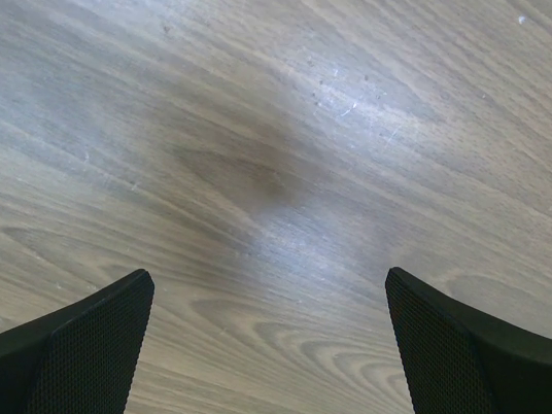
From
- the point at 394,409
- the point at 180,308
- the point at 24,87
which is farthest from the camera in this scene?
the point at 394,409

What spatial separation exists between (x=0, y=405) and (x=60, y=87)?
13.2 centimetres

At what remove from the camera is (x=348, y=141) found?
188 millimetres

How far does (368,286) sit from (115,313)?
5.39 inches

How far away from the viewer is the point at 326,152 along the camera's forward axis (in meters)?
0.189

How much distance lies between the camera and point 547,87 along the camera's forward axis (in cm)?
19.3

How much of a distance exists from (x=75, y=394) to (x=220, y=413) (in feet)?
0.507

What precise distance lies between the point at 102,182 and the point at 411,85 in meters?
0.144

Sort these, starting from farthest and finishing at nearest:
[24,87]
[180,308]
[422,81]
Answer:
[180,308]
[422,81]
[24,87]

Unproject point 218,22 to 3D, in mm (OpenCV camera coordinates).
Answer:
(-23, -74, 166)

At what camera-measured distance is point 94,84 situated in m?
0.167

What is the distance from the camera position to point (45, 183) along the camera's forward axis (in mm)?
176

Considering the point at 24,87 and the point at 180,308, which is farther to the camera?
the point at 180,308

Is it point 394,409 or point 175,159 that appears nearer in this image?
point 175,159

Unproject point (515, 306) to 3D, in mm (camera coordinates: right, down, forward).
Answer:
(141, 59, 234)

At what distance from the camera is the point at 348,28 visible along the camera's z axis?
0.567 feet

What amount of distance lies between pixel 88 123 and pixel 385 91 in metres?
0.129

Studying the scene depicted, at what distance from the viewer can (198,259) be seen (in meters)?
0.197

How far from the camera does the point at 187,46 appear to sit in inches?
6.58

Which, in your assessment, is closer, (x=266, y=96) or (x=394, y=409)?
(x=266, y=96)

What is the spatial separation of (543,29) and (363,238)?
125 mm

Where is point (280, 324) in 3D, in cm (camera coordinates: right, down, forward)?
(0.3, 6.3, 21.5)

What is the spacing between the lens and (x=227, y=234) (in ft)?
0.640
